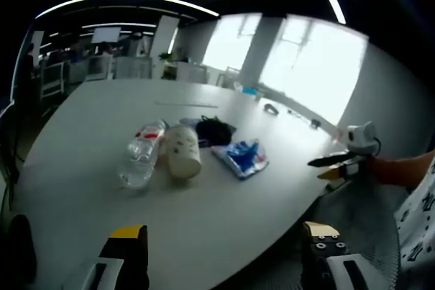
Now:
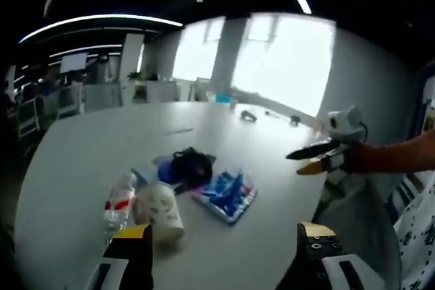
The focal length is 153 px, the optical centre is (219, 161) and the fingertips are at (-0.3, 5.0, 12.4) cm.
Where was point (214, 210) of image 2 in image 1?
[229, 164]
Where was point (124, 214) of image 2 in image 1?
[151, 144]
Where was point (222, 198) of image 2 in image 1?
[237, 156]
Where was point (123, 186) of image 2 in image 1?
[153, 126]
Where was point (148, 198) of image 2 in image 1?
[176, 135]
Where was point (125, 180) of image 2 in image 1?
[155, 124]
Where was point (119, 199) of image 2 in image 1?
[149, 132]
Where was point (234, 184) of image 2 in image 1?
[249, 150]
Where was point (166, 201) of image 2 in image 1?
[190, 140]
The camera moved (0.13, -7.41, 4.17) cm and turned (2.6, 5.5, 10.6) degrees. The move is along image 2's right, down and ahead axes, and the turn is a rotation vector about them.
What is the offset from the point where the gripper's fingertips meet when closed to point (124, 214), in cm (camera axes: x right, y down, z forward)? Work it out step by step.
Same point in image 1: (151, 144)
Lens distortion: too large to triangulate
Depth: about 18.3 cm
Right of the camera: about -13.9 cm
Down from the camera: about 7.6 cm
Offset = (right, down, depth) - fingertips = (-13.9, 7.6, 18.3) - (-0.3, 5.0, 12.4) = (-13.6, 2.6, 5.9) cm
Between the fingers? no
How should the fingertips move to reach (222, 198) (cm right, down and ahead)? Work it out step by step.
Same point in image 1: (237, 156)
Lens distortion: small
With the camera's turn undone = (237, 156) rotated by (-2.6, -5.5, -10.6) degrees = (222, 161)
Parallax in y = 161 - 198 = -37 px
Pixels from centre = 161 - 161 = 0 px
Depth = (focal length * move down - pixels from centre * move ahead) / parallax = (153 * (-7.41) - 0 * 4.17) / (-37) = (-1133.73 - 0) / (-37) = -1133.73 / (-37) = 30.6 cm
Right of the camera = (x - centre x) * depth / focal length = (222 - 219) * 30.6 / 153 = 0.6 cm
Down from the camera = (y - centre y) * depth / focal length = (198 - 161) * 30.6 / 153 = 7.4 cm
Offset = (right, down, depth) - fingertips = (0.6, 7.4, 30.6) - (-0.3, 5.0, 12.4) = (0.9, 2.4, 18.2) cm
Between the fingers? no
